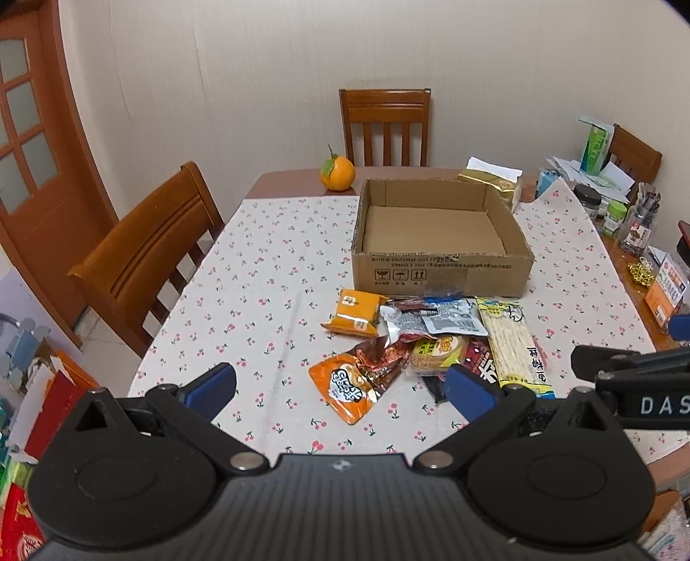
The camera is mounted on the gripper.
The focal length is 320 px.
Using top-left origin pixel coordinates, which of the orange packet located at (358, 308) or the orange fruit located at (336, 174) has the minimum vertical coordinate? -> the orange fruit
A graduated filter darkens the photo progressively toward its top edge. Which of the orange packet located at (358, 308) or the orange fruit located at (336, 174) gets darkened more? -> the orange fruit
